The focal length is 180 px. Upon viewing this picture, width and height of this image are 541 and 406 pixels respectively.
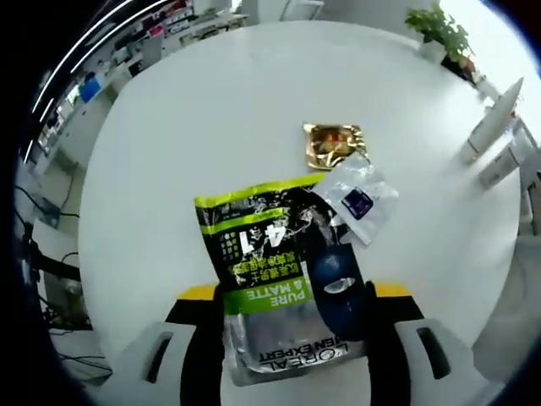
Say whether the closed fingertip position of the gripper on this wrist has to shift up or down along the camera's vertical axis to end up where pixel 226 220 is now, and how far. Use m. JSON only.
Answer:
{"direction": "up", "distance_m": 0.041}

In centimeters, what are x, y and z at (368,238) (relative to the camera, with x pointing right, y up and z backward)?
(6.3, -2.3, -12.9)

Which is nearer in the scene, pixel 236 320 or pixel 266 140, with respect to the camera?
pixel 236 320

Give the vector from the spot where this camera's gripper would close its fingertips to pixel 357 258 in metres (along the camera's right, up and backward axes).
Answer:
(0.056, 0.012, -0.001)

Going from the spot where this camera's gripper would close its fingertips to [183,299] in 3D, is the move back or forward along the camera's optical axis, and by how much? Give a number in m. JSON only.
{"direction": "back", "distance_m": 0.045}

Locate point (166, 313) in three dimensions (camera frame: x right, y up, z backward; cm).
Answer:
(-10.5, -9.1, -10.8)

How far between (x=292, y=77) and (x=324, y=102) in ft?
0.28

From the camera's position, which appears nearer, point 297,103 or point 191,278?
point 191,278

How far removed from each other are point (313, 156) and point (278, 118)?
0.07 meters

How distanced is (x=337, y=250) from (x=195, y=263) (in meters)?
0.11

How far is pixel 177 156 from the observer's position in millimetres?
168

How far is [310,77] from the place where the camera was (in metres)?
0.22

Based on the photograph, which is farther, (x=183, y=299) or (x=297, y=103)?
(x=297, y=103)

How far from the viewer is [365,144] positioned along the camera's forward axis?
0.552ft

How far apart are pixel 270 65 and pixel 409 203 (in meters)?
0.31

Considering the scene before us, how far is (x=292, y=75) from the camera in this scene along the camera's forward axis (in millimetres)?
227

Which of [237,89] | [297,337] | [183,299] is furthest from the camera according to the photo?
[237,89]

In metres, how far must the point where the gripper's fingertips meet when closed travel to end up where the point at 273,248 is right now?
0.02

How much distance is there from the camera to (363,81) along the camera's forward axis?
0.739ft

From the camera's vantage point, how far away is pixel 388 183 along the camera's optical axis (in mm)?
150

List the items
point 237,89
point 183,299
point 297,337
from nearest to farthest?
point 183,299 < point 297,337 < point 237,89

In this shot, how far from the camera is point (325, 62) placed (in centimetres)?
25.4

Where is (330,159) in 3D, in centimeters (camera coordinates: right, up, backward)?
(3.8, 4.5, -15.7)

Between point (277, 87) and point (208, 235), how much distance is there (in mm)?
215

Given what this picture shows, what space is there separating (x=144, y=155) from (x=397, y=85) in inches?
17.17

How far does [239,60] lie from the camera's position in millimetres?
269

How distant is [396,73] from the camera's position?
259 mm
